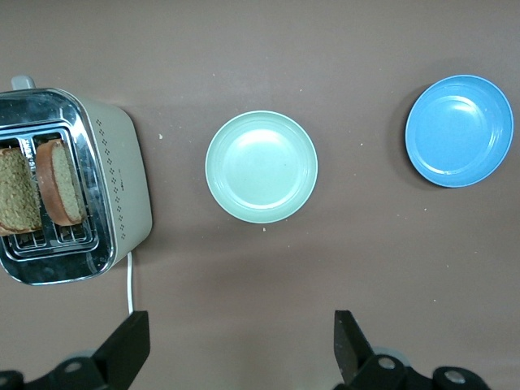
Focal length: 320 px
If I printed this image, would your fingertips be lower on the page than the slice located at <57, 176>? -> yes
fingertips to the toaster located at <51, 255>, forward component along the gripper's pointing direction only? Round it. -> 9 in
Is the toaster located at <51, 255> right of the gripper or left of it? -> left
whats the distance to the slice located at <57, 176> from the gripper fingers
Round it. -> 12 in
